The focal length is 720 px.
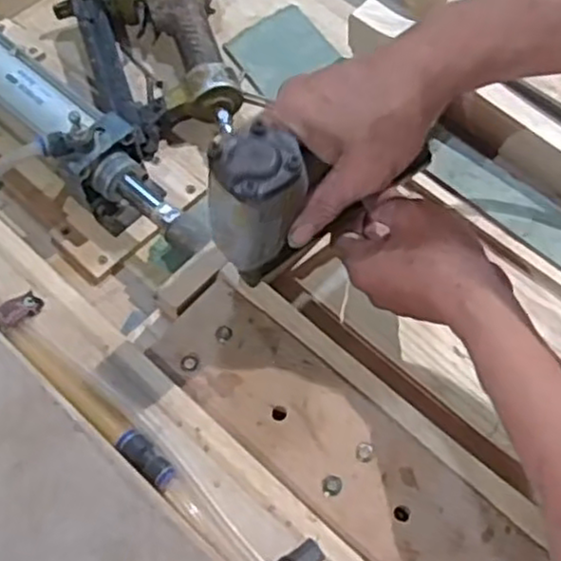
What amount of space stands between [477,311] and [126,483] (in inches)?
8.46

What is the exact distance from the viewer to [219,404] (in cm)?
48.3

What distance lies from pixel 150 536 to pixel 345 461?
0.485ft

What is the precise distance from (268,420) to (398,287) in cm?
12.2

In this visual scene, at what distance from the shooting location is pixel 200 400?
1.591 ft

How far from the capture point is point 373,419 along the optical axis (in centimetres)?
47.9

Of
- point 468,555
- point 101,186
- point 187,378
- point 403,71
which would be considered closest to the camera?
point 403,71

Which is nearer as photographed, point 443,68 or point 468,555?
point 443,68

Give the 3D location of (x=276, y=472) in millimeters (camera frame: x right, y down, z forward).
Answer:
(-1, 121, 462)

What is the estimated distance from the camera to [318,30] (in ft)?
2.393

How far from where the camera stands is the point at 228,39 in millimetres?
727

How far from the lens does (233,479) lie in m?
0.448

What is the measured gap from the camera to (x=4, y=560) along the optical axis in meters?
0.358

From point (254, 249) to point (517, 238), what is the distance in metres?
0.261

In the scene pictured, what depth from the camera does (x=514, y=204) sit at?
606mm

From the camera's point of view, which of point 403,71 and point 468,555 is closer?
point 403,71

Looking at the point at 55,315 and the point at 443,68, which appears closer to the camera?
the point at 443,68

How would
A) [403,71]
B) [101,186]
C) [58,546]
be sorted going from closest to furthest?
1. [58,546]
2. [403,71]
3. [101,186]

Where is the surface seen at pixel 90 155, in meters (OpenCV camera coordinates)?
(-0.148, -0.099, 0.571)

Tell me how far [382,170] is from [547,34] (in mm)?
114

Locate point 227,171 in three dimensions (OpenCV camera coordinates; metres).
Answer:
(-0.028, -0.060, 0.395)

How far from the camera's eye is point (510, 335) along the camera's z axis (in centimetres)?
40.2

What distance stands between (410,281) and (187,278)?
0.166m
